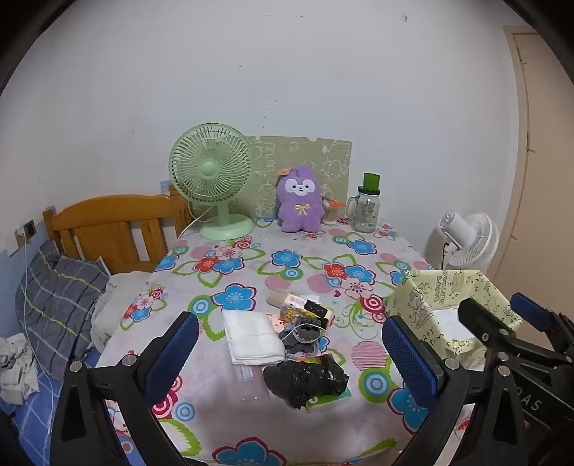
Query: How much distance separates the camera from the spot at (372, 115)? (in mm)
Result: 627
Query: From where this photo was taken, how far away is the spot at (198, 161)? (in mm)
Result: 458
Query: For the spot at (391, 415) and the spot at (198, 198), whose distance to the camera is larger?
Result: spot at (198, 198)
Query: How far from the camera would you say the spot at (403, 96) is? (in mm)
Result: 584
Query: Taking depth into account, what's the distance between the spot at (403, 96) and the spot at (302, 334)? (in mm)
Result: 842
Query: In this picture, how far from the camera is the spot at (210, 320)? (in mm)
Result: 342
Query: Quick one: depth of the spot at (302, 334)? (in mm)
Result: 270
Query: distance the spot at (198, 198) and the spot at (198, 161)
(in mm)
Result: 101
